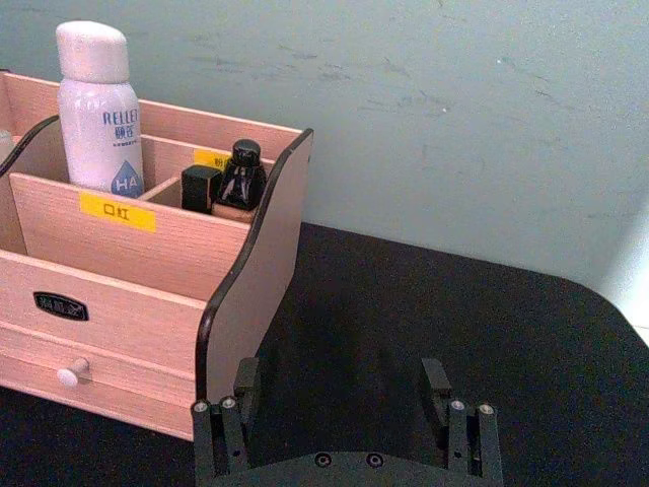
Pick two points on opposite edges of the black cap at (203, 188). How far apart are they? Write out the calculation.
Real size ~ 2.2 cm
Opposite edges: (181, 184), (217, 192)
Size in pixels = sqrt((217 - 181)**2 + (192 - 184)**2) = 37 px
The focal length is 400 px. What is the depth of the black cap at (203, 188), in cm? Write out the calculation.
Depth = focal length * real size / size in pixels = 400 * 2.2 / 37 = 23.8 cm
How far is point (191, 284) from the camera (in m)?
0.254
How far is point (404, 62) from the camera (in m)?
0.389
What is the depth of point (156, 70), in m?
0.436
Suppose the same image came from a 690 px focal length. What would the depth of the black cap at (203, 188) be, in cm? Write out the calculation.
Depth = focal length * real size / size in pixels = 690 * 2.2 / 37 = 41.0 cm
